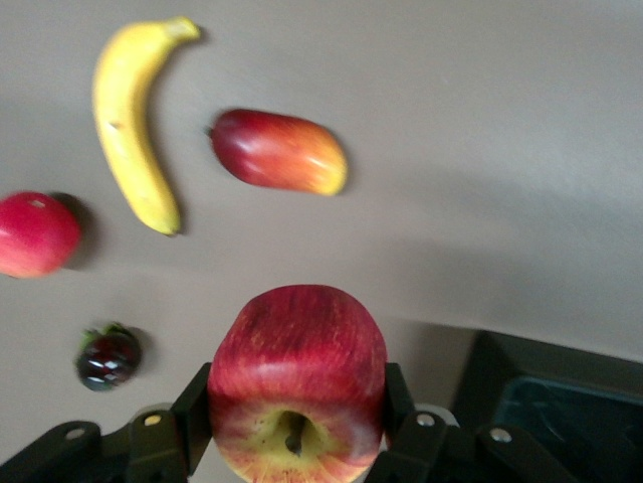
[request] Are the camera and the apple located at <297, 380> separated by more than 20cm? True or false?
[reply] False.
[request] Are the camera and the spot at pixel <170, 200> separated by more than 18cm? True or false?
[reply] True.
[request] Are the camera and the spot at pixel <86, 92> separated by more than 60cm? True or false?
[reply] False.
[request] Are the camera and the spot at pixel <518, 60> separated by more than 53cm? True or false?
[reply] False.
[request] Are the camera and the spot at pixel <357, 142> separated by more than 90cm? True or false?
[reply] False.
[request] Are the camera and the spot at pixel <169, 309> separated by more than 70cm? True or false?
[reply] False.
